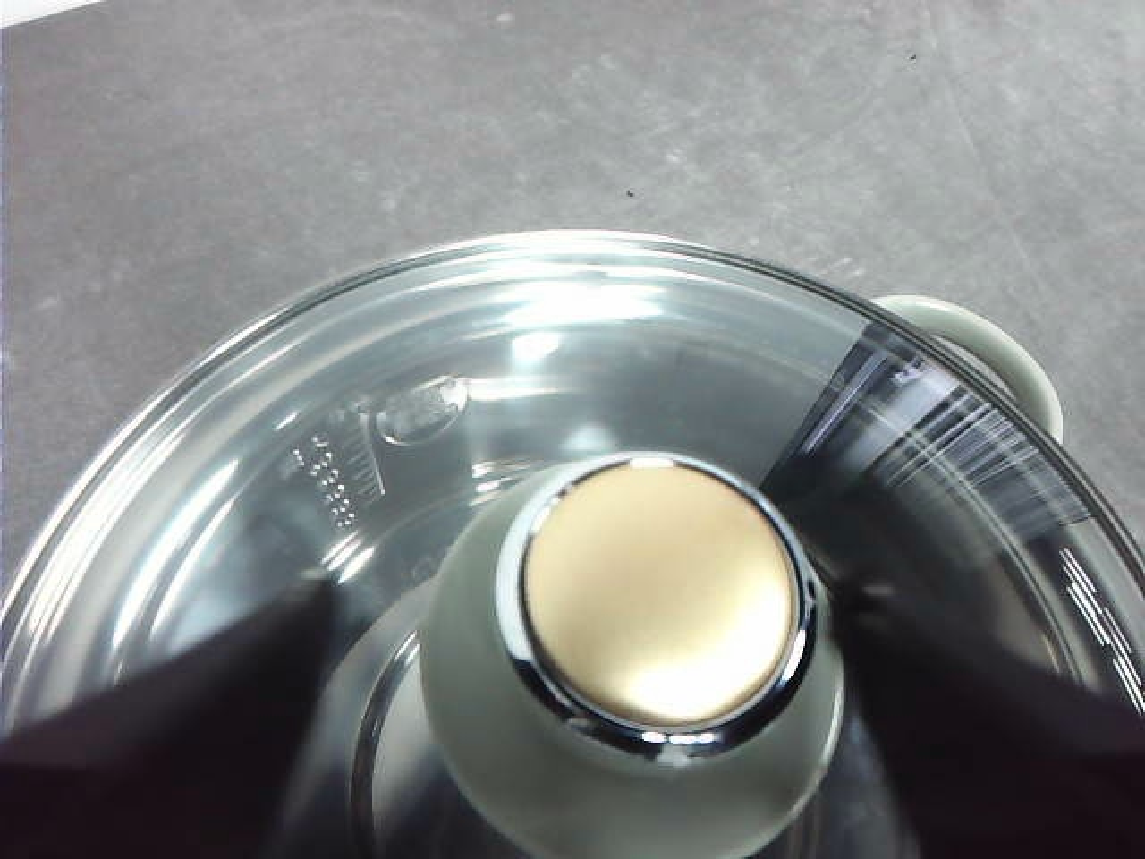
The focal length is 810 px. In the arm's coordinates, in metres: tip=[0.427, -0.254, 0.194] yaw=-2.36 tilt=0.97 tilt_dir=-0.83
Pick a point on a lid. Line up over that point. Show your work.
Lid: at (344, 433)
Where the gripper would land: (585, 594)
Offset right in the picture ≈ -0.058 m
Offset up in the picture ≈ 0.063 m
Picture right, in the arm's axes = (cos(yaw), sin(yaw)) = (cos(-2.36), sin(-2.36)) = (-0.710, -0.704)
Picture up, in the arm's axes = (-sin(yaw), cos(yaw)) = (0.704, -0.710)
Move = offset right * picture right + offset up * picture up = -0.058 * (-0.710, -0.704) + 0.063 * (0.704, -0.710) = (0.086, -0.004) m
Target = tip + move = (0.427, -0.254) + (0.086, -0.004) = (0.513, -0.258) m
Length of the move = sqrt(0.086^2 + (-0.004)^2) = 0.086 m
Lined up already (within 0.02 m)? 0.086 >= 0.02, so no
